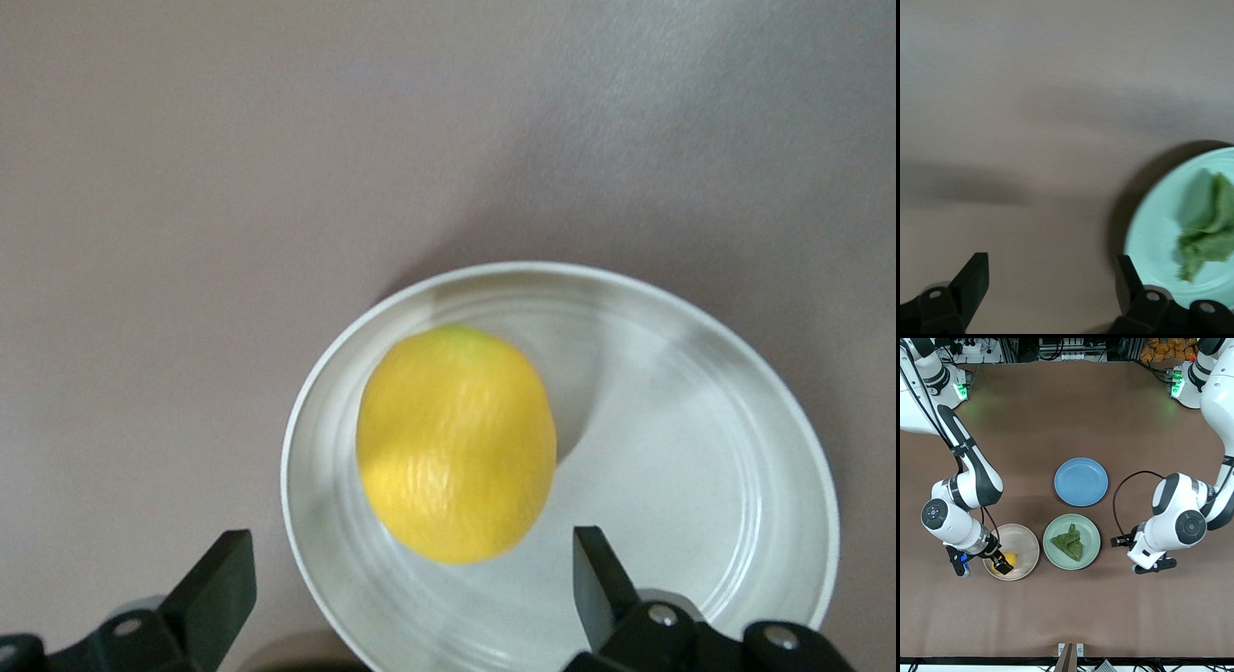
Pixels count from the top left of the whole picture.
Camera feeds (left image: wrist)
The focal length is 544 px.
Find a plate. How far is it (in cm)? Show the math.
Pixel: (686, 463)
Edges: (281, 506), (807, 422)
Apparent span = sqrt((807 - 281)**2 + (506 - 422)**2) = 533 px
Physical span ~ 18.9 cm
Distance from the camera = focal length * physical span / apparent span = 544 * 18.9 / 533 = 19.3 cm
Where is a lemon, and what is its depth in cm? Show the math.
Pixel: (455, 441)
Edges: (432, 329), (478, 561)
Apparent span = sqrt((478 - 432)**2 + (561 - 329)**2) = 237 px
Physical span ~ 7.9 cm
Distance from the camera = focal length * physical span / apparent span = 544 * 7.9 / 237 = 18.1 cm
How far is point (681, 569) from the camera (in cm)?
20.2
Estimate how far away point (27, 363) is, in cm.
27.4
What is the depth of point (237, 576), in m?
0.137
